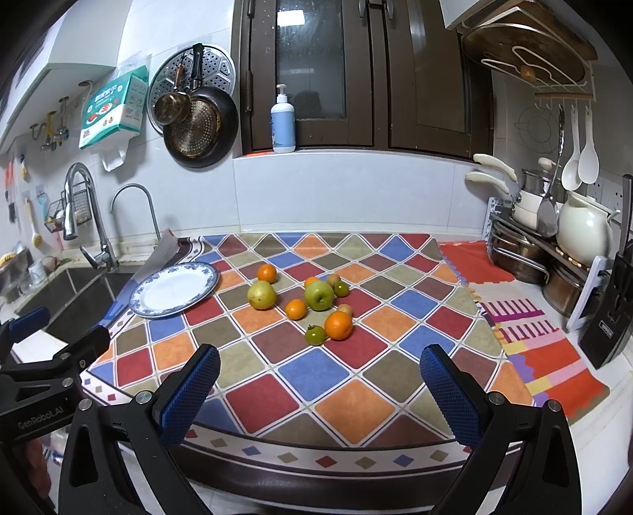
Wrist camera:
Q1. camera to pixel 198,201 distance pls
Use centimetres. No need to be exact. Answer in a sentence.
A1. Looking through the camera, pixel 198,201 is about 61 cm away.

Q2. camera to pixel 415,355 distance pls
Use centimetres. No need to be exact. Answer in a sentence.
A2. Looking through the camera, pixel 415,355 is about 31 cm away.

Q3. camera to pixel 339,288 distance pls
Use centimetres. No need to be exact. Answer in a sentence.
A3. Looking through the camera, pixel 339,288 is about 43 cm away.

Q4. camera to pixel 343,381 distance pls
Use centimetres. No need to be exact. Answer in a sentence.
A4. Looking through the camera, pixel 343,381 is about 28 cm away.

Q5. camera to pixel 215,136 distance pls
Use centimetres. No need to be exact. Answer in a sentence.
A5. Looking through the camera, pixel 215,136 is about 49 cm away.

